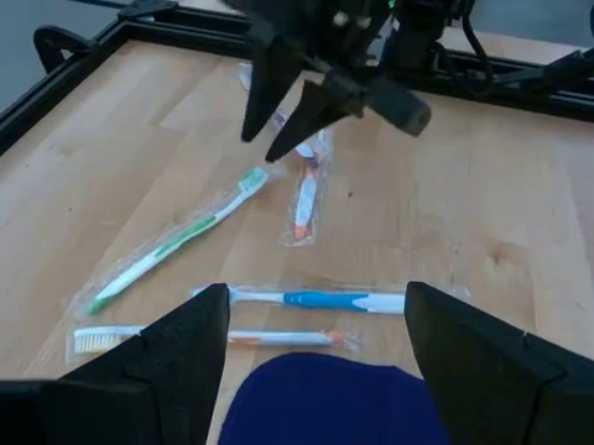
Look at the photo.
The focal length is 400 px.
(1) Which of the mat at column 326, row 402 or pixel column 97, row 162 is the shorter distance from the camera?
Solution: The mat at column 326, row 402
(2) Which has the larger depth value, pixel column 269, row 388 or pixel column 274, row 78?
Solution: Pixel column 274, row 78
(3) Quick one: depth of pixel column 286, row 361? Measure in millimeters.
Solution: 263 millimetres
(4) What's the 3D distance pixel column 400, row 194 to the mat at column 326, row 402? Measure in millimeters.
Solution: 196 millimetres
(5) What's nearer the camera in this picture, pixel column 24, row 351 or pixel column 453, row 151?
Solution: Pixel column 24, row 351
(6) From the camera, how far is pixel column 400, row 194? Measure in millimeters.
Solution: 367 millimetres
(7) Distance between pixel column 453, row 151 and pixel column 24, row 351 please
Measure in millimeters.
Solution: 403 millimetres
